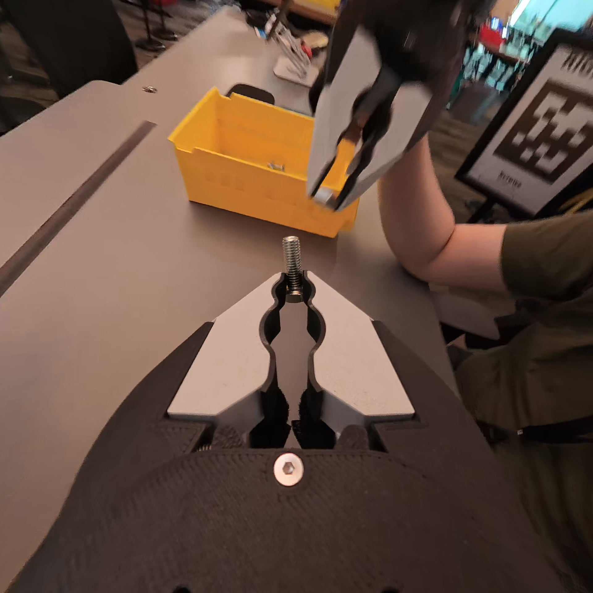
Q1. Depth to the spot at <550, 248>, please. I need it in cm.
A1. about 31.4 centimetres

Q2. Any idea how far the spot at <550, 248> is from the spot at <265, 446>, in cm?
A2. about 41.8 centimetres

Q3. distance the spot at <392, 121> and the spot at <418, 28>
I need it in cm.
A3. about 5.6 centimetres

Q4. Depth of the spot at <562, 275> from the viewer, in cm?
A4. about 31.2 centimetres

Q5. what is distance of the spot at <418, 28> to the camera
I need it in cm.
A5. about 16.1 centimetres

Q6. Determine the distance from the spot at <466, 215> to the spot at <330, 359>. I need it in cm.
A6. about 247.3 centimetres

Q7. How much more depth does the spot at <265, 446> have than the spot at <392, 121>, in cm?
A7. about 9.0 centimetres

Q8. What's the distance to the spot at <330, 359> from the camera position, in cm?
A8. about 7.9 centimetres

